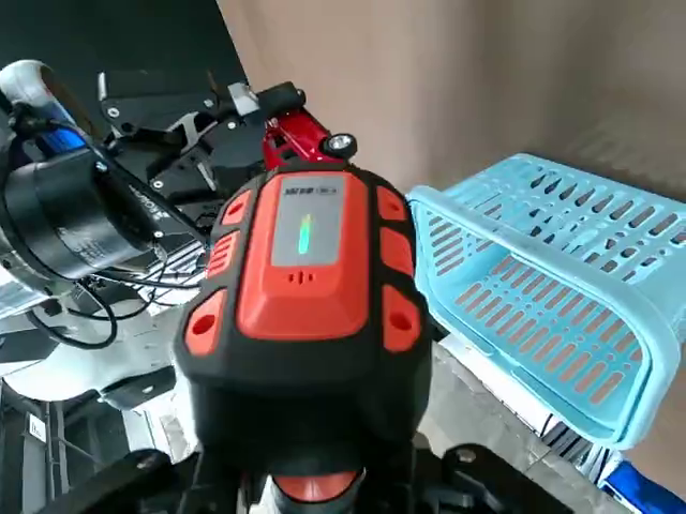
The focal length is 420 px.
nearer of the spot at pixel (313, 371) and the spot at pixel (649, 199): The spot at pixel (313, 371).
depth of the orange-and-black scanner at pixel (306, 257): 117mm.
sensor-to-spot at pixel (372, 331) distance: 101mm.
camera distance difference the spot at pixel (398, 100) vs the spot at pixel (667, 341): 411mm.
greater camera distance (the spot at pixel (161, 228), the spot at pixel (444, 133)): The spot at pixel (444, 133).
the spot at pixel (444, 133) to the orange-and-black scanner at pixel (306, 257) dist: 600mm.
